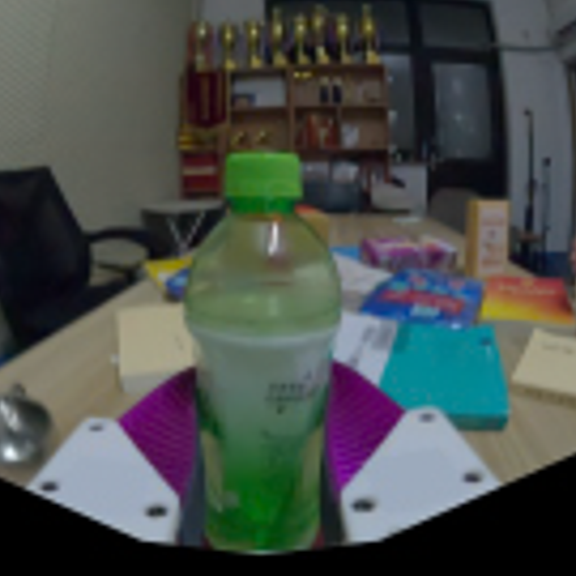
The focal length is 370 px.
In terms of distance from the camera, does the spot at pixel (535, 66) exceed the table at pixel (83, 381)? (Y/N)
Y.

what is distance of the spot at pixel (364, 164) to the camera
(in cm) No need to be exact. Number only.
305

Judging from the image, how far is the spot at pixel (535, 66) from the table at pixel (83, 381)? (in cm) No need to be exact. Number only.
422

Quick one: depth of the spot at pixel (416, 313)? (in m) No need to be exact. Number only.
0.49

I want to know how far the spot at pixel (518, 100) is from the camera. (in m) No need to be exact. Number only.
2.78

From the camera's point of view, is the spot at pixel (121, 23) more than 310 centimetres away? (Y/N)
N.

